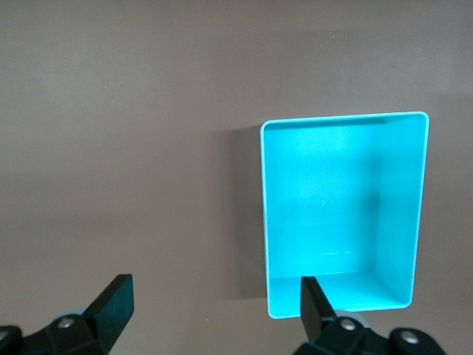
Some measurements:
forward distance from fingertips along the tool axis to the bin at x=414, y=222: 28.0 centimeters
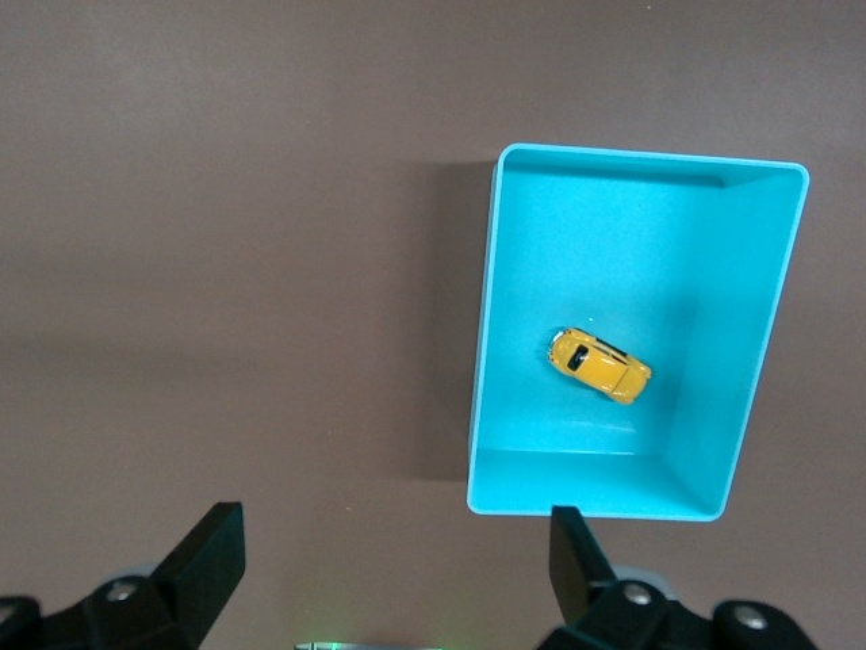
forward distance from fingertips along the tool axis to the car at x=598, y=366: 33.9 centimeters
